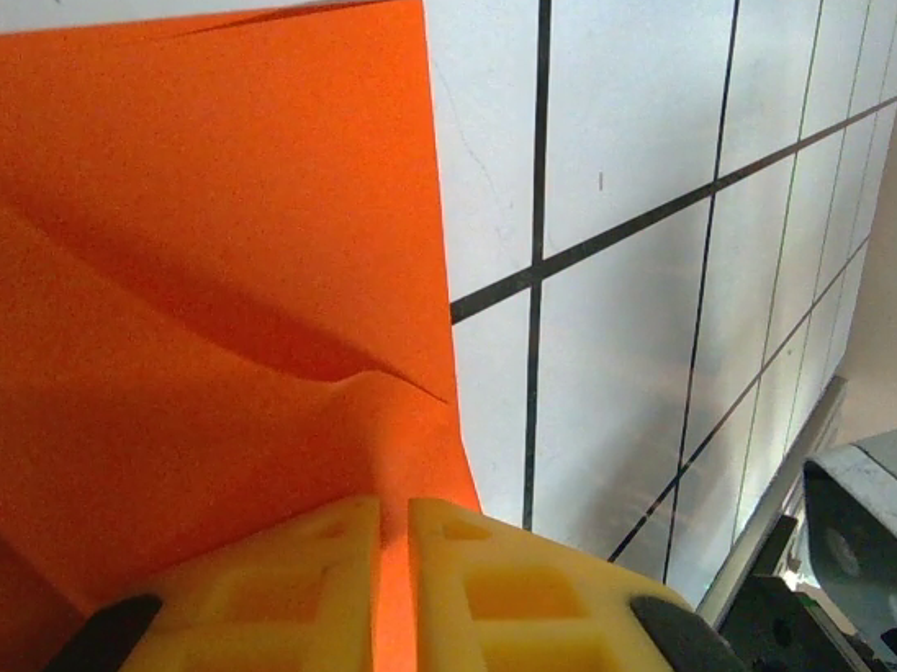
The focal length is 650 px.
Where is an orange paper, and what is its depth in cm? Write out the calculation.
Location: (156, 329)
Edge pixels: (167, 20), (167, 564)
Span in pixels = 564 - 20 = 544 px
True span ≈ 5.6 cm
Depth = focal length * true span / span in pixels = 650 * 5.6 / 544 = 6.7 cm
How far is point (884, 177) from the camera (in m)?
0.50
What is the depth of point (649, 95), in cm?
14.3
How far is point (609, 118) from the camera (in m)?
0.13
